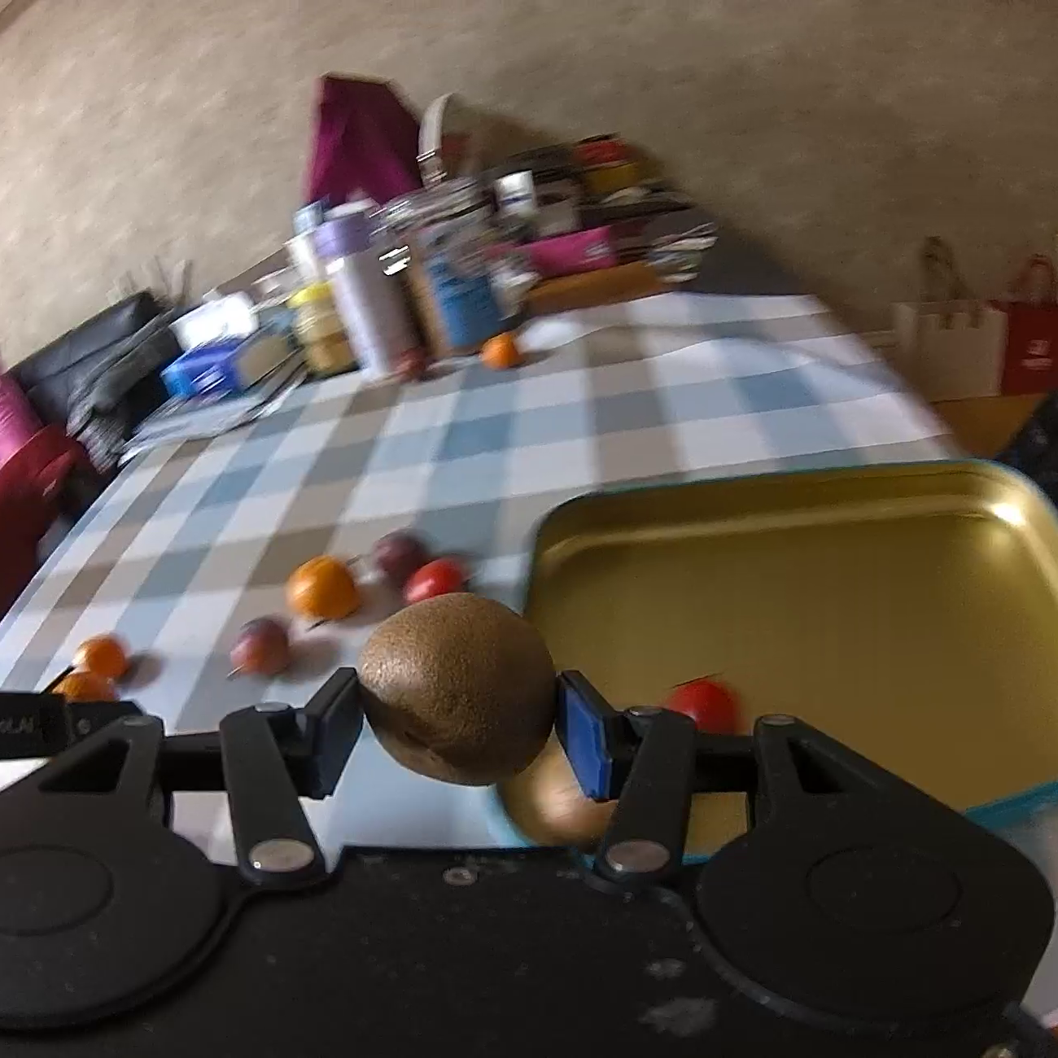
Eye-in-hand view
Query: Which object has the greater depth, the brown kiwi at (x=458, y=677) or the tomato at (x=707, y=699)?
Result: tomato
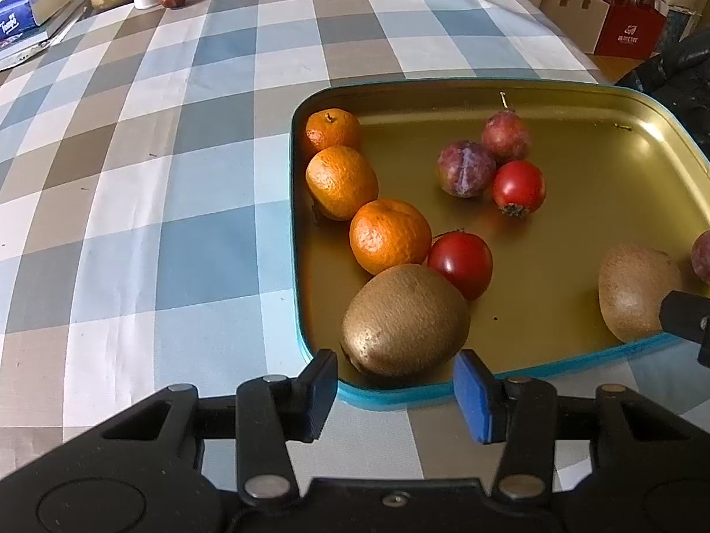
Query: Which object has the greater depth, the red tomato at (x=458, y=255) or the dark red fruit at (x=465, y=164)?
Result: dark red fruit
